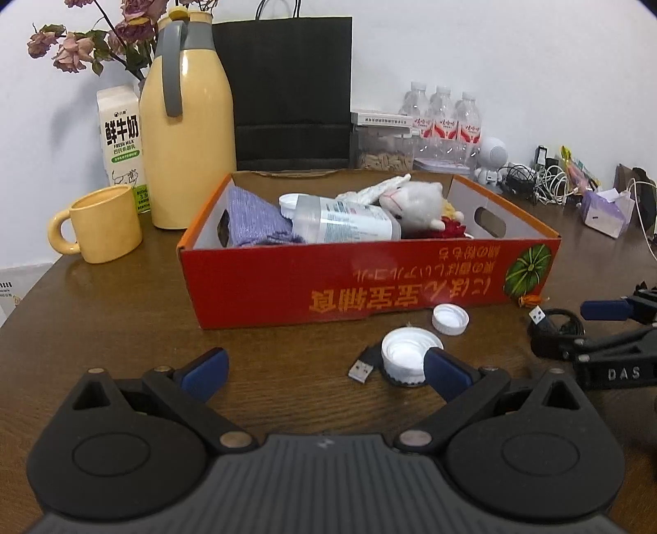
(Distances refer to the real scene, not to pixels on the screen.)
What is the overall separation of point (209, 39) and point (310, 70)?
180 mm

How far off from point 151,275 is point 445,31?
0.728 meters

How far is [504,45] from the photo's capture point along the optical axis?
49.4 centimetres

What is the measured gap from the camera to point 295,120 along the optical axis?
1.535 ft

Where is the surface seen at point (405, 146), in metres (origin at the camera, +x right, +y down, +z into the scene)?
(0.139, -0.224, 0.491)

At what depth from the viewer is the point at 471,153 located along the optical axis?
59.2cm

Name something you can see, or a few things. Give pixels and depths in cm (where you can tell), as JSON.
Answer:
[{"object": "milk carton", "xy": [121, 136], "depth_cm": 37.5}, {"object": "yellow mug", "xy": [102, 224], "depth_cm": 29.0}, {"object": "large white cap", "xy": [406, 352], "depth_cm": 18.6}, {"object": "small white cap", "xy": [450, 319], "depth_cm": 22.9}, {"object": "yellow thermos", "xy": [189, 136], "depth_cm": 32.7}, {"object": "short black USB cable", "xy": [363, 365]}]

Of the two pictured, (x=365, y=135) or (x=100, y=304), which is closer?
(x=100, y=304)

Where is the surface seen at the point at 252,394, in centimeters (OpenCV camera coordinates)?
(-4.5, 7.4, 17.5)

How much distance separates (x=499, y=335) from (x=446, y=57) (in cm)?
62.1

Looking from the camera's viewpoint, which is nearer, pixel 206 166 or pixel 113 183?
pixel 206 166

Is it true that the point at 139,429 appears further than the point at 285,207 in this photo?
No

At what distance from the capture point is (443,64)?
52.5 centimetres

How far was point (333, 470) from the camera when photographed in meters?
0.050

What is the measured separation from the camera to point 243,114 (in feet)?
1.492

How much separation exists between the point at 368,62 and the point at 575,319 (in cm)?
58.6

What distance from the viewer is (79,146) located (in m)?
0.489

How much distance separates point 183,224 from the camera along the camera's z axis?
1.247 ft
